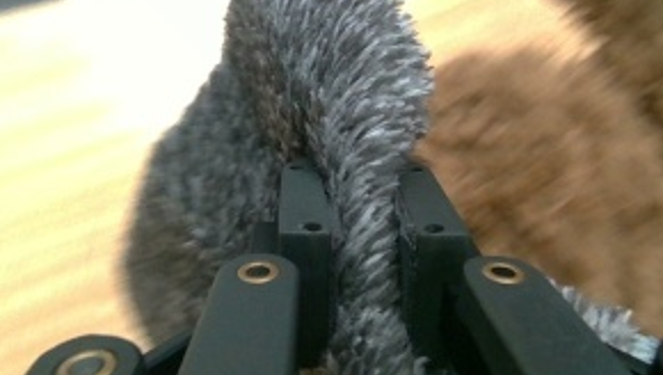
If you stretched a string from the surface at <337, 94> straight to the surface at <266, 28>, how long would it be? 2.8cm
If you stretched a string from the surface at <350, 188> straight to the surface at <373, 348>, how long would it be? 3.1cm
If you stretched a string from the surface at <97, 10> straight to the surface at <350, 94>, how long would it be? 34.2cm
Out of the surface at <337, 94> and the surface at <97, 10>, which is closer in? the surface at <337, 94>
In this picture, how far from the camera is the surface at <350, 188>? 9.8cm
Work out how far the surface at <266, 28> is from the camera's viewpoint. 11.8cm
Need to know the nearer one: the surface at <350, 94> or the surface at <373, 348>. the surface at <373, 348>
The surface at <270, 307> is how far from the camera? 6.7cm
